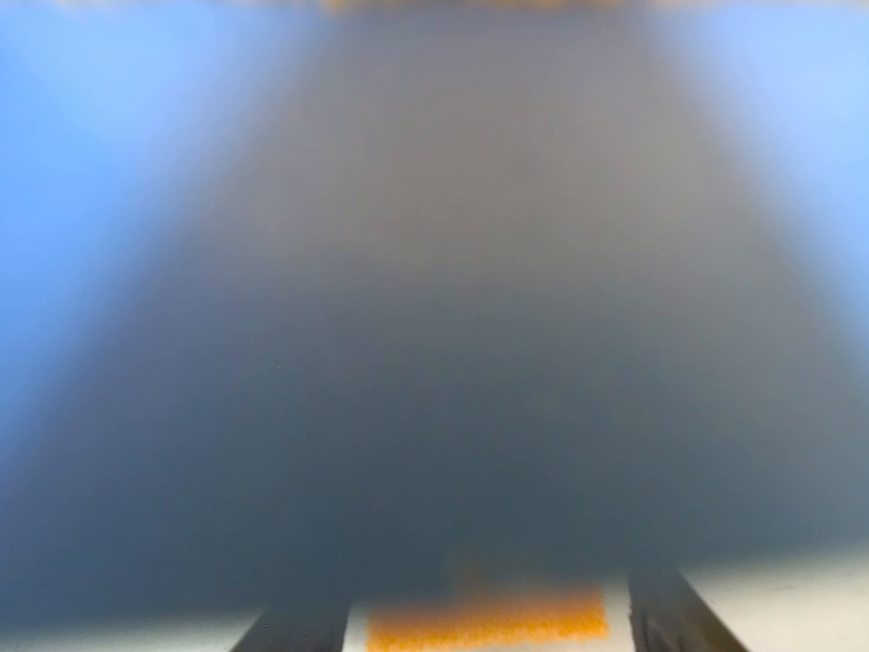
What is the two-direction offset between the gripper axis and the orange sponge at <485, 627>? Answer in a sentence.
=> It's 0.2 cm to the left and 5.2 cm down in the gripper's frame.
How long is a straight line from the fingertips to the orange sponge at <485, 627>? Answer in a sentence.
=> The distance separating the orange sponge at <485, 627> from the fingertips is 5.4 cm.
